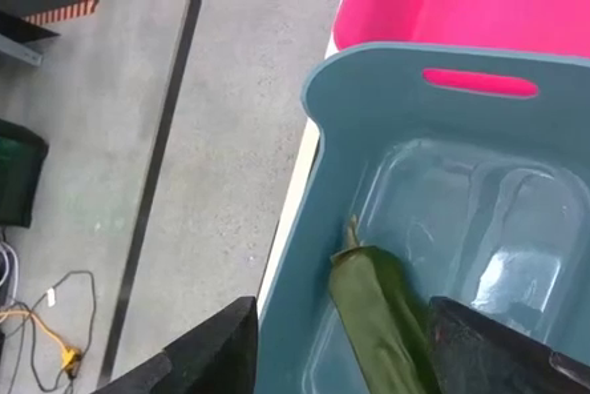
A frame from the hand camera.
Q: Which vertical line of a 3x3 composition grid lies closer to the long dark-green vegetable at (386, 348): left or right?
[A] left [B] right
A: B
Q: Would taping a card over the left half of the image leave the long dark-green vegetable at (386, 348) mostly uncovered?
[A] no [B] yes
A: B
